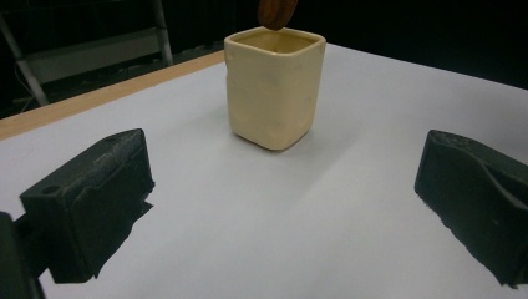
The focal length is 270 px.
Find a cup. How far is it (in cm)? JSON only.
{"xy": [274, 87], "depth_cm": 24.5}
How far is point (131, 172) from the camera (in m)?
0.07
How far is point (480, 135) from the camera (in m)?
0.34
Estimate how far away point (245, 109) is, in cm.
27.9
